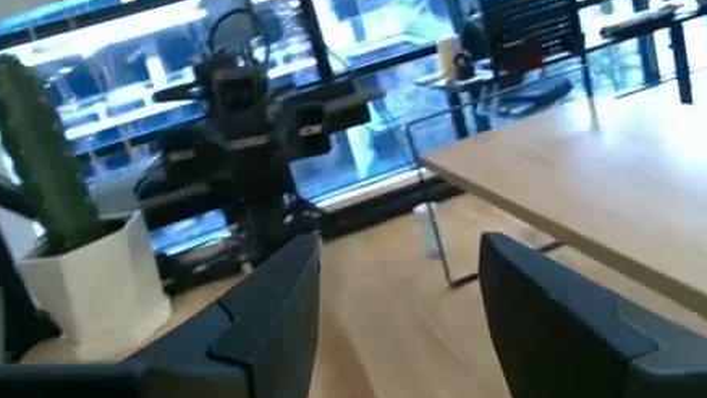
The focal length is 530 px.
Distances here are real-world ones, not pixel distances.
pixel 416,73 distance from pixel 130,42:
194cm
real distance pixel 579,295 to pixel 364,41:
382cm
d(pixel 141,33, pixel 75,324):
329cm
